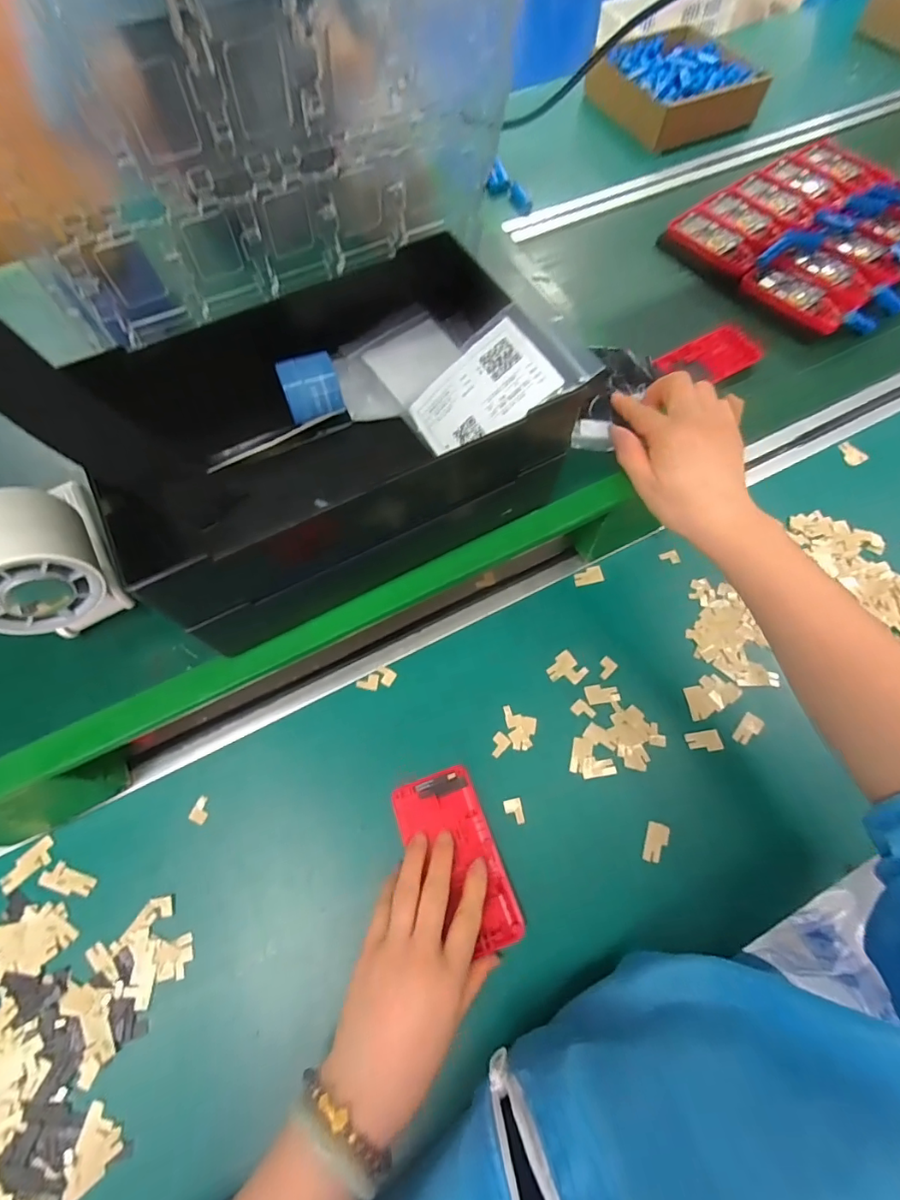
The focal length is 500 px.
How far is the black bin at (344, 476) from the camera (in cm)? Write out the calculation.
Edges: (109, 538), (595, 362)
Real span ≈ 35.3 cm
Span in the image = √((595 - 109)² + (538 - 362)²) = 517 px
Depth = focal length × real span / span in the image = 500 × 35.3 / 517 = 34.1 cm
